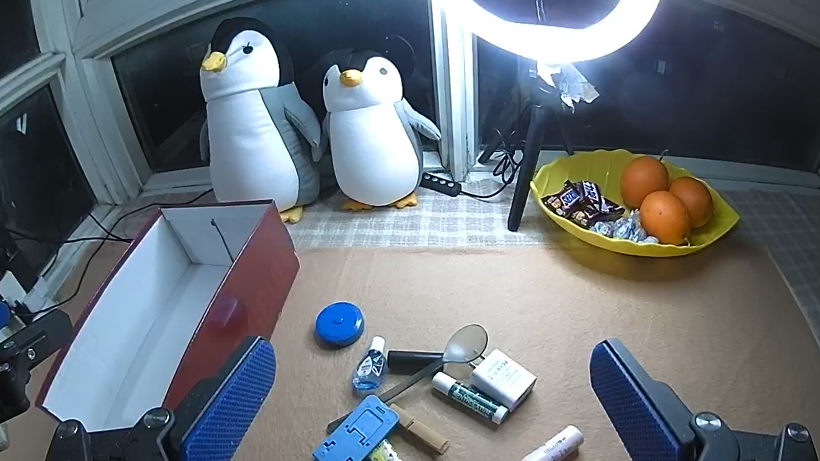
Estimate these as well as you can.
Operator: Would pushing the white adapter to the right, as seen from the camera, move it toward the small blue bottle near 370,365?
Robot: no
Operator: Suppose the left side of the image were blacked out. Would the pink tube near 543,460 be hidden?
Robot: no
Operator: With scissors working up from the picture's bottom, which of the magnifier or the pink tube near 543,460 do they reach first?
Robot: the pink tube
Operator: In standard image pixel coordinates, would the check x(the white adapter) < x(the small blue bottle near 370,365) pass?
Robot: no
